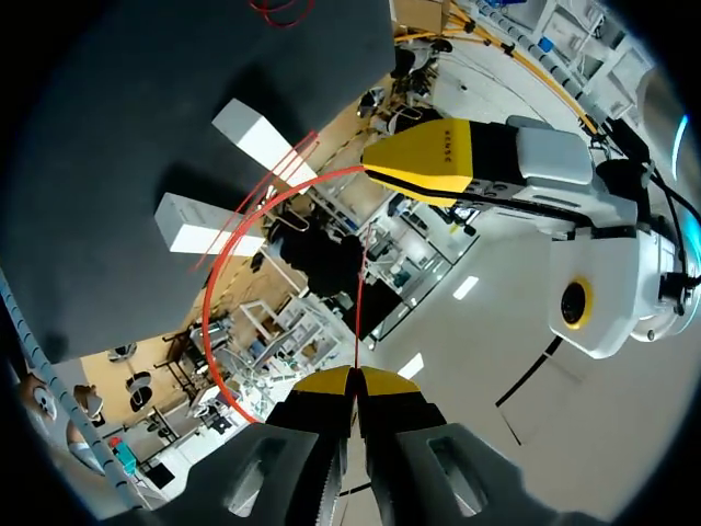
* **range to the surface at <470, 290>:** 427.6 centimetres
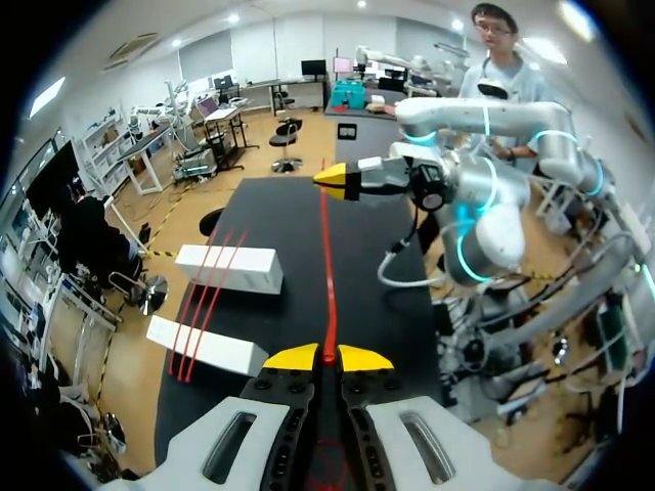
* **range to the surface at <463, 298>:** 113.8 centimetres
